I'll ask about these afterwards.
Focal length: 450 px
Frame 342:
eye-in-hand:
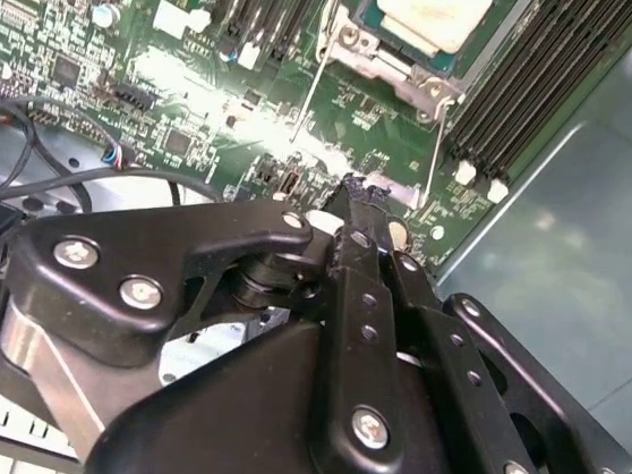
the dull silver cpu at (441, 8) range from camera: 19 centimeters
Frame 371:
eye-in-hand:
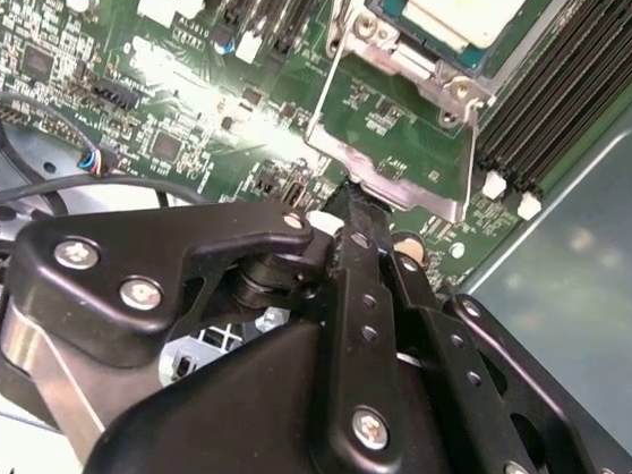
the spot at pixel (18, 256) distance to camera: 7 centimeters
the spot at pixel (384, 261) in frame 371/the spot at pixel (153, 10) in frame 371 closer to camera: The spot at pixel (384, 261) in frame 371
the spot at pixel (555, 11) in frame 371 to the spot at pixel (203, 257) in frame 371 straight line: 16 centimeters
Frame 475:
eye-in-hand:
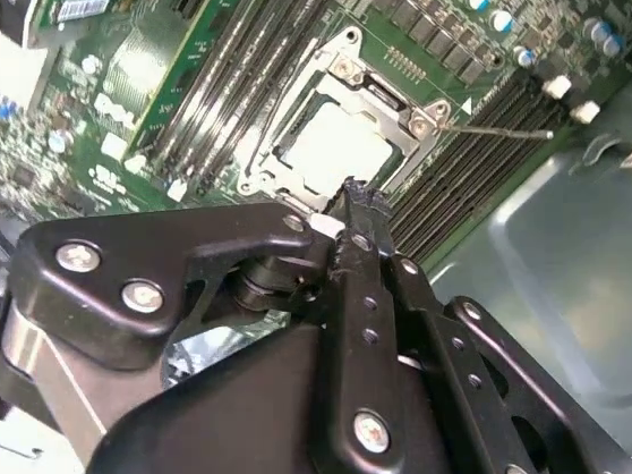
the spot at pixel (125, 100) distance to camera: 22 centimeters
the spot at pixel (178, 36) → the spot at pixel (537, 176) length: 19 centimeters
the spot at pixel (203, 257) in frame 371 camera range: 9 centimeters
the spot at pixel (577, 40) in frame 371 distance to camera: 17 centimeters
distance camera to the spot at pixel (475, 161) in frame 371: 19 centimeters
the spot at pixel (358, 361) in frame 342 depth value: 7 centimeters
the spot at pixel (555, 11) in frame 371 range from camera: 17 centimeters
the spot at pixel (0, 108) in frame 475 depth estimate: 23 centimeters
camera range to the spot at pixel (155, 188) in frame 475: 25 centimeters
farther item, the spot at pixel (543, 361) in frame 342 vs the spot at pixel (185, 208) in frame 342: The spot at pixel (543, 361) in frame 342
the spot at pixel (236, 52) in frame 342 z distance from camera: 19 centimeters
